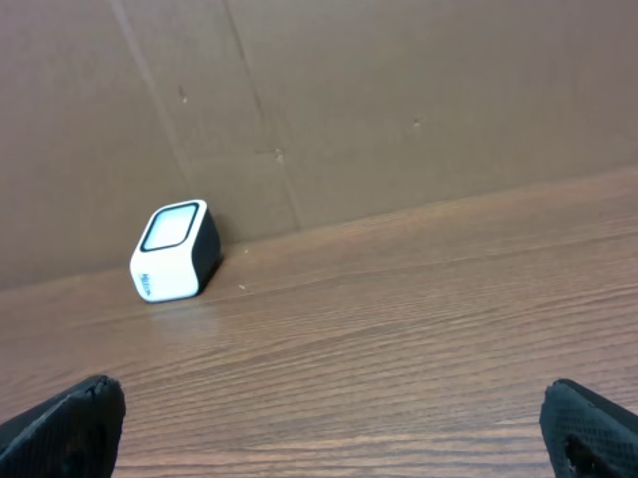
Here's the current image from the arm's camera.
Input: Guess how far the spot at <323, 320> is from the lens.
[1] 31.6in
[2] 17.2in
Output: [2] 17.2in
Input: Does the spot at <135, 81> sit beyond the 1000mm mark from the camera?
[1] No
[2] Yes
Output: [1] No
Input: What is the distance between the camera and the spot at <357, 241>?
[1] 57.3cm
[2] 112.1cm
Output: [1] 57.3cm
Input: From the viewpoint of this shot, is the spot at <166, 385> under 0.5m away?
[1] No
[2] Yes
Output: [2] Yes
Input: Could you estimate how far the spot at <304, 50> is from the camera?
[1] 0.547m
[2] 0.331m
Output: [1] 0.547m
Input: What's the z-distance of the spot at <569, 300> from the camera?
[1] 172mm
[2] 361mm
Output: [2] 361mm
